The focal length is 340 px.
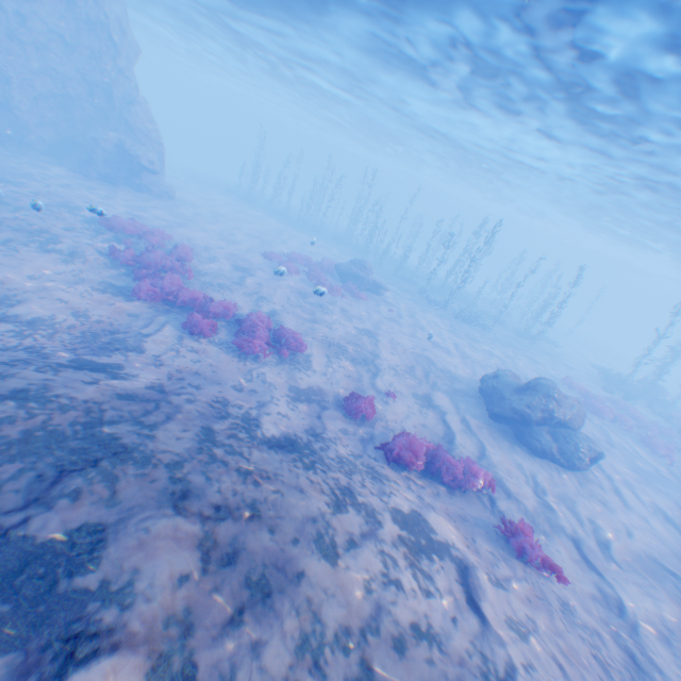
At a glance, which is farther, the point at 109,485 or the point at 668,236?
the point at 668,236

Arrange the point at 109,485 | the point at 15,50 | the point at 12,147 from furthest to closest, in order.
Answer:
the point at 12,147 → the point at 15,50 → the point at 109,485

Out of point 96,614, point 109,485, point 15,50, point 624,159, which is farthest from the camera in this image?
point 15,50

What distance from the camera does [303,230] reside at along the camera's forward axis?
3809cm

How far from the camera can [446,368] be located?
17.3 meters

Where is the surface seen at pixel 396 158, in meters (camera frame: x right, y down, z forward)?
(9.01, -29.43, 54.91)

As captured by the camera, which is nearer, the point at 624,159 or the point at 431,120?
the point at 624,159

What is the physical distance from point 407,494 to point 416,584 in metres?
2.57

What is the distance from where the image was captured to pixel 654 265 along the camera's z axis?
162 ft

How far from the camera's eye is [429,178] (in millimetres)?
62188

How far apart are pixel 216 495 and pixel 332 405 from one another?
624 cm

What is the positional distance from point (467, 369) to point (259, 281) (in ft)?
39.8

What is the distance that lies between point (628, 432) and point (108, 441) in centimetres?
2495

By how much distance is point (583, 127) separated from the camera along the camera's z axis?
16.8m

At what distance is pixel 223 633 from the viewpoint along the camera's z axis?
129 inches

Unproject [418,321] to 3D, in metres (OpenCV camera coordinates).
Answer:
(5.30, -1.26, 23.06)

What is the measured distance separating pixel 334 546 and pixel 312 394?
6108mm

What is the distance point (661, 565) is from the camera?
9.46 m

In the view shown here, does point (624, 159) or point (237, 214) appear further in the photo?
point (237, 214)

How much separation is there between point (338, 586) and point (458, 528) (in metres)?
3.94

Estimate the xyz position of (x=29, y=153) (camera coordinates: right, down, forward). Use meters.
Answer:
(-20.67, -12.40, 22.61)

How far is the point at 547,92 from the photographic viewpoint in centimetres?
1497

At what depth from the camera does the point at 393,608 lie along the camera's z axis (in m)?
4.44
